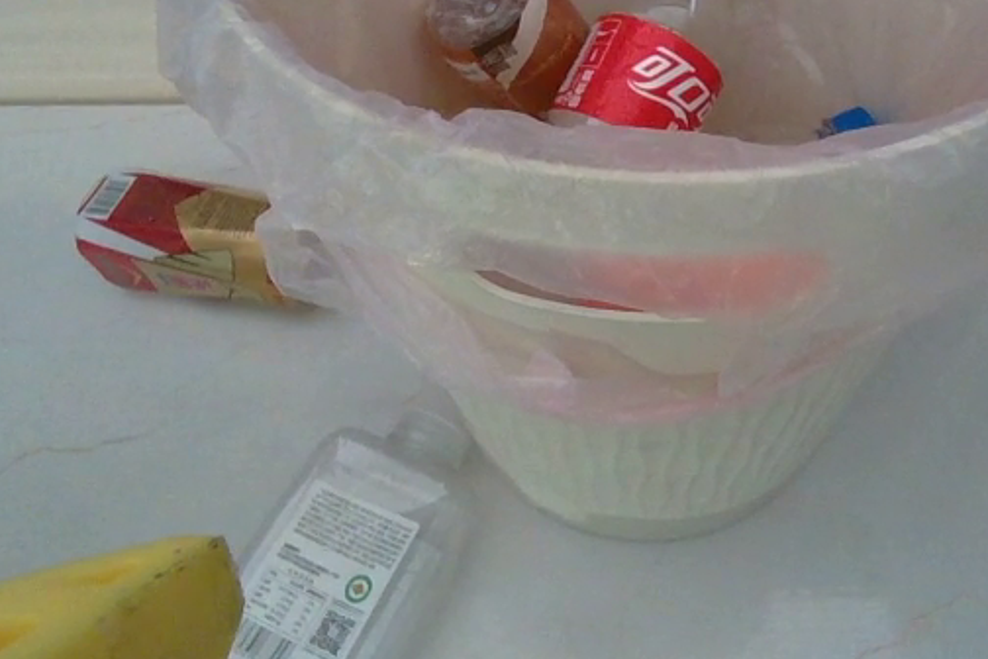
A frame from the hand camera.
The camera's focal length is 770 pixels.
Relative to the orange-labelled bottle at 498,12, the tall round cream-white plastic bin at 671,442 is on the right in the image.
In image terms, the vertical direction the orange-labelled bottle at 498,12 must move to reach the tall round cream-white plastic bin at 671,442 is down.
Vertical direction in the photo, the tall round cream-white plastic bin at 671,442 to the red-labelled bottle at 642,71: up.
